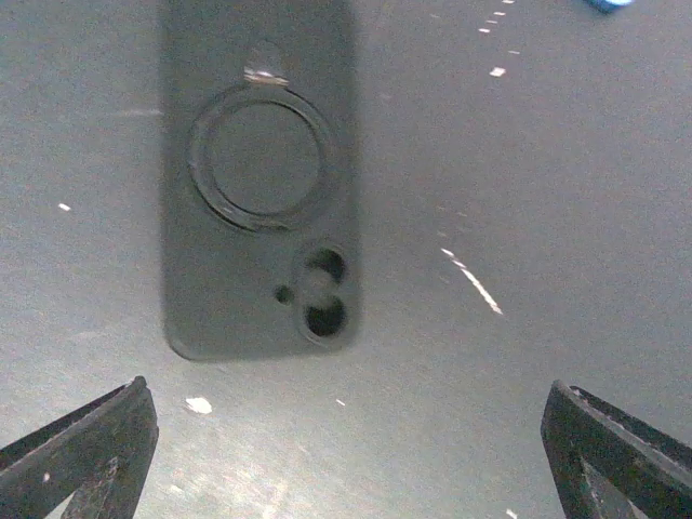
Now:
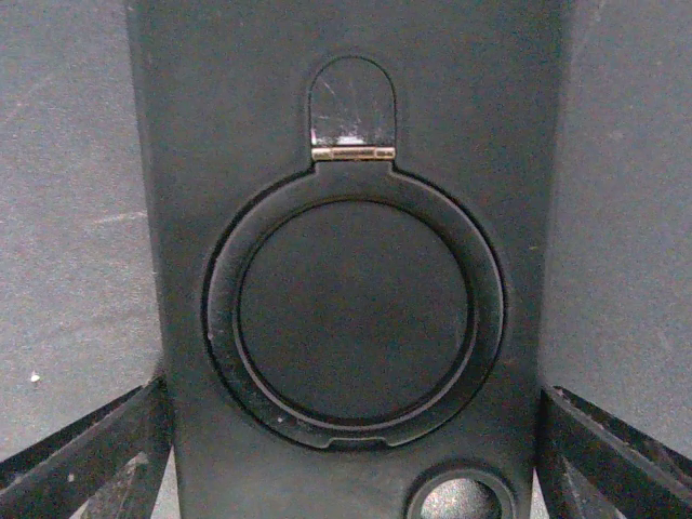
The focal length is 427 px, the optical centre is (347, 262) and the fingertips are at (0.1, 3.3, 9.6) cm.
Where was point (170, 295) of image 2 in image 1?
[171, 140]
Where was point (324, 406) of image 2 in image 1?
[251, 206]
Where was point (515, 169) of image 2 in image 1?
[339, 95]
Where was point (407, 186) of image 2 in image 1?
[292, 98]
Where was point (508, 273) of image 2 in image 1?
[339, 140]
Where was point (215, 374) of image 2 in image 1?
[192, 184]
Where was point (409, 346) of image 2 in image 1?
[293, 176]
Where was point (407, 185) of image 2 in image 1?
[292, 97]
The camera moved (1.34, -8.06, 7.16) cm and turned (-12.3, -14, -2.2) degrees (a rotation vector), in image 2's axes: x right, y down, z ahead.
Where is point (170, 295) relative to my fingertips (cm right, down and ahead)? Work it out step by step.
Match in image 1: (171, 140)
Lens distortion: small
Corrected for the turn = (171, 140) rotated by (12.3, 14, 2.2) degrees = (281, 40)
Parallax in y = 40 - 295 = -255 px
Pixels from centre = 40 - 262 = -222 px
Depth = (focal length * move down - pixels from centre * move ahead) / parallax = (427 * (-8.06) - (-222) * 7.16) / (-255) = (-3441.62 - (-1589.52)) / (-255) = -1852.1 / (-255) = 7.3 cm
Right of the camera = (x - centre x) * depth / focal length = (170 - 347) * 7.3 / 427 = -3.0 cm
Down from the camera = (y - centre y) * depth / focal length = (295 - 262) * 7.3 / 427 = 0.6 cm
Offset = (right, down, depth) - fingertips = (-3.0, 0.6, 7.3) - (0.1, 3.3, 9.6) = (-3.1, -2.7, -2.3) cm
Between the fingers? no
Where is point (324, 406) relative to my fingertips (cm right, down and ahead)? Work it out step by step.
Match in image 1: (251, 206)
Lens distortion: small
Corrected for the turn = (251, 206) rotated by (12.3, 14, 2.2) degrees = (359, 109)
Parallax in y = 109 - 406 = -297 px
Pixels from centre = 109 - 262 = -153 px
Depth = (focal length * move down - pixels from centre * move ahead) / parallax = (427 * (-8.06) - (-153) * 7.16) / (-297) = (-3441.62 - (-1095.48)) / (-297) = -2346.14 / (-297) = 7.9 cm
Right of the camera = (x - centre x) * depth / focal length = (324 - 347) * 7.9 / 427 = -0.4 cm
Down from the camera = (y - centre y) * depth / focal length = (406 - 262) * 7.9 / 427 = 2.7 cm
Offset = (right, down, depth) - fingertips = (-0.4, 2.7, 7.9) - (0.1, 3.3, 9.6) = (-0.5, -0.6, -1.7) cm
Between the fingers? maybe
